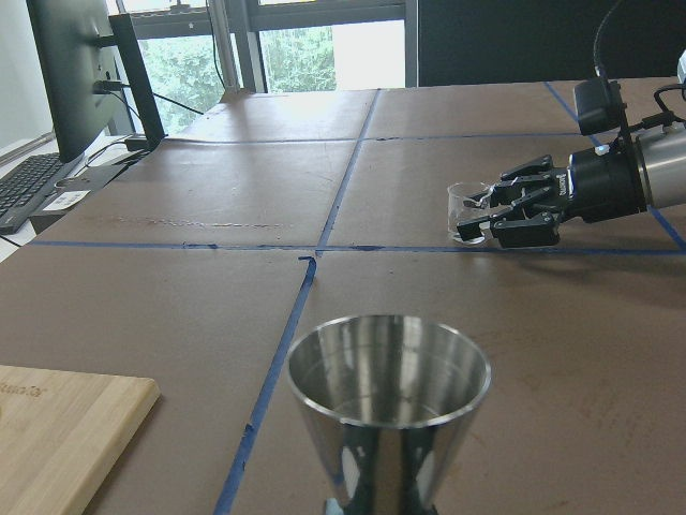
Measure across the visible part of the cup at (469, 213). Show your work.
True size ≈ 4.7 cm
Opposite edges: (448, 213), (490, 213)
Size in pixels = 490 − 448 = 42 px
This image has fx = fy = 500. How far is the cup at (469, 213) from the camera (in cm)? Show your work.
Depth = focal length × true size ÷ size in pixels = 500 × 4.7 ÷ 42 = 56.0 cm
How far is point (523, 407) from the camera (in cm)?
36.9
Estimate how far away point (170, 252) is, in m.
0.612
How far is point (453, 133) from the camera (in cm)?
92.0
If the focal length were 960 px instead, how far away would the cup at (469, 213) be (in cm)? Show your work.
Depth = focal length × true size ÷ size in pixels = 960 × 4.7 ÷ 42 = 107.4 cm
